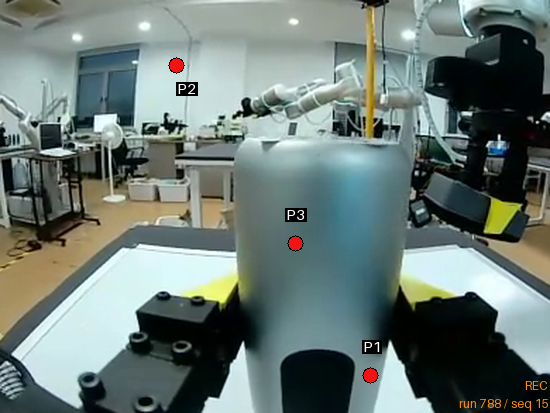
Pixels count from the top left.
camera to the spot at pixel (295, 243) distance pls 0.08 metres.
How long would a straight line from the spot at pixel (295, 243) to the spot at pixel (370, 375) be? 0.06 metres.
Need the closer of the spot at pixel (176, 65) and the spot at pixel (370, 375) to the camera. The spot at pixel (370, 375).
